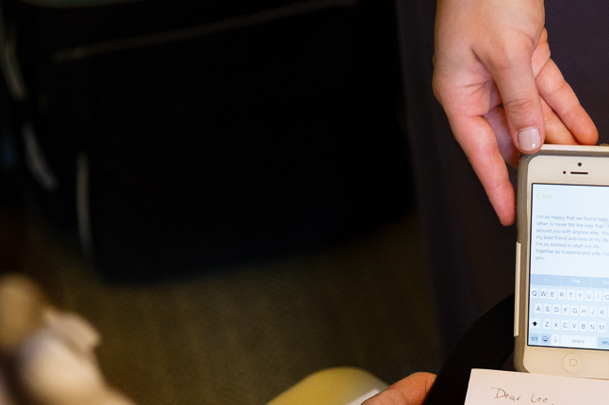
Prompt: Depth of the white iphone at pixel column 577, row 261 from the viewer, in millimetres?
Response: 461mm

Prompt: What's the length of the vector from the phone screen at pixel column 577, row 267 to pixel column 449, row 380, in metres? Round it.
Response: 0.09m

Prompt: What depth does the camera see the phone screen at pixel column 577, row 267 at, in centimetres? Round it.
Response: 46cm

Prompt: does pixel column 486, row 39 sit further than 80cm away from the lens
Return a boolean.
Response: false

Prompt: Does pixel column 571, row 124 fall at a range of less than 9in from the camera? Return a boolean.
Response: false

